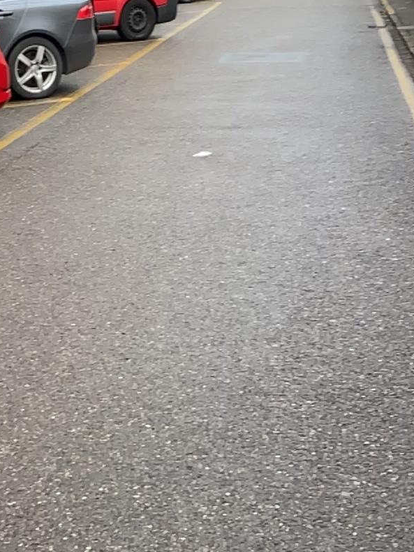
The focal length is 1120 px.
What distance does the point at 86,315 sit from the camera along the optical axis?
465 centimetres

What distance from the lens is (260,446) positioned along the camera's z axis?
354 centimetres

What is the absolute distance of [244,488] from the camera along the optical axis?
3.27 metres

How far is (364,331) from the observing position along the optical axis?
14.8ft

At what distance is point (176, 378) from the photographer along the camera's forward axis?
4.05 metres

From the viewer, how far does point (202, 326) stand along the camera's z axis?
4567 millimetres
